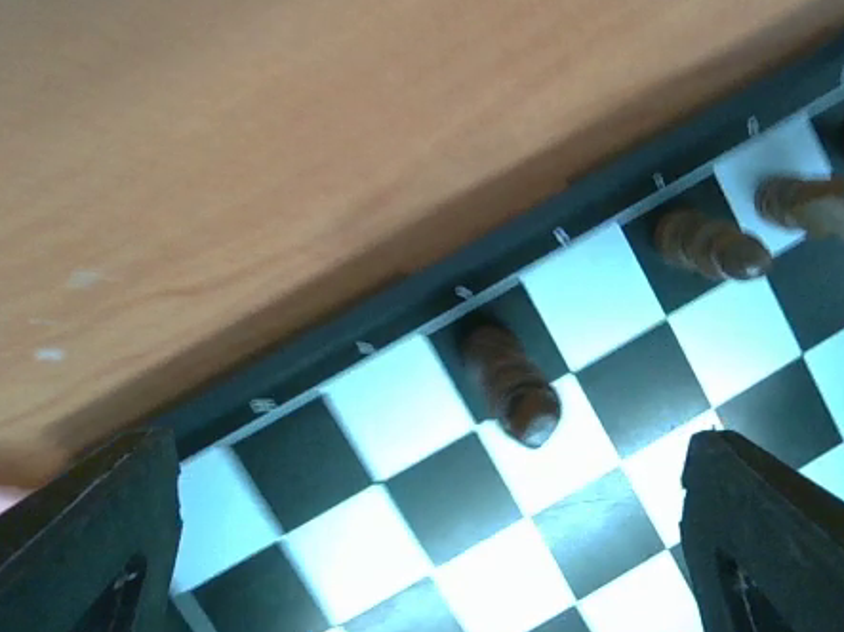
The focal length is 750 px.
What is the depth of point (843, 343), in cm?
22.0
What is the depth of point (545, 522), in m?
0.215
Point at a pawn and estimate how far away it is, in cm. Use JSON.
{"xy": [698, 242], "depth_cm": 18.7}
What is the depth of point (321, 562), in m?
0.210
